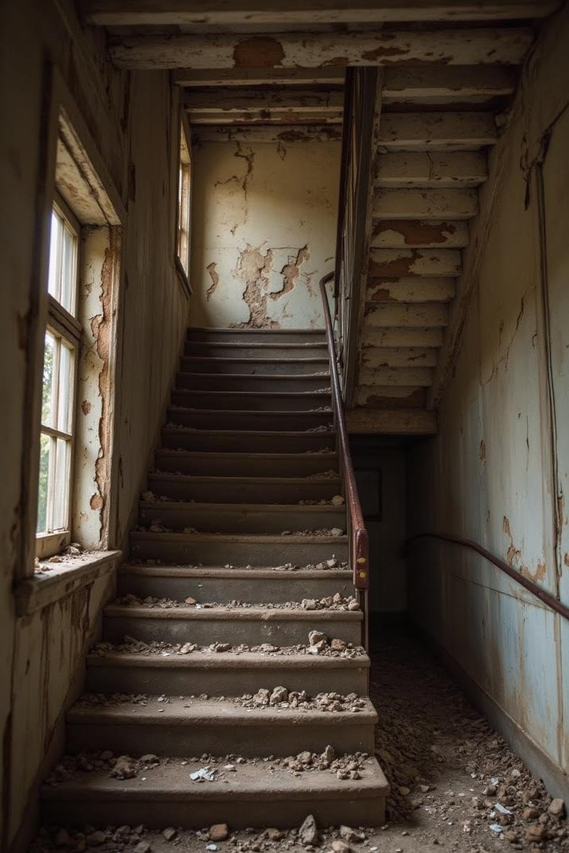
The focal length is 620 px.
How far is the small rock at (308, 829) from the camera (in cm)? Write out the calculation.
Edge pixels: (307, 816), (314, 846)
Actual size ≈ 11.6 cm
Size in the image = √((314 − 307)² + (846 − 816)²) = 31 px
Distance from the camera = focal length × actual size ÷ size in the image = 620 × 11.6 ÷ 31 = 232.0 cm
